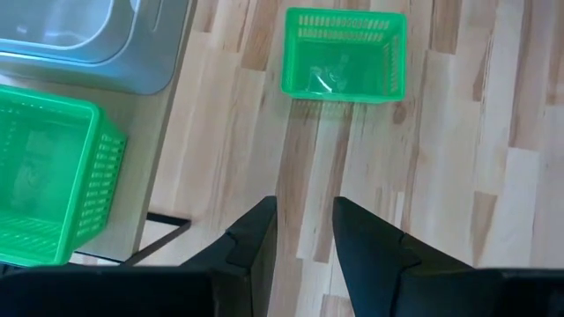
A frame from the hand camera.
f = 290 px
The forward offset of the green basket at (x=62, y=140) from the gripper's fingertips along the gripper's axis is 14.6 centimeters.
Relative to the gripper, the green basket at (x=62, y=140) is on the left.
